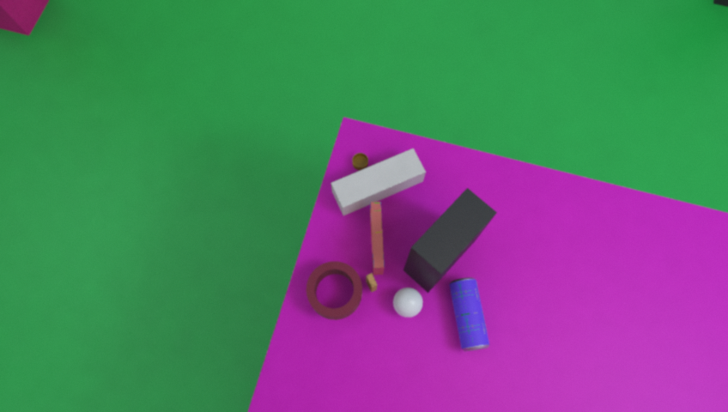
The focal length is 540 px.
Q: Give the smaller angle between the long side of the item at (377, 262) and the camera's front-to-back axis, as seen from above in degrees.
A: 3 degrees
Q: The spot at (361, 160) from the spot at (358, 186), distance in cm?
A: 9.6 cm
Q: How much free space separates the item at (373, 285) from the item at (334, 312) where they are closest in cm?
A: 1.2 cm
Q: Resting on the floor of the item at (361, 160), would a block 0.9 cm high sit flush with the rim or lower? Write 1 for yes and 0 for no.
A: 1
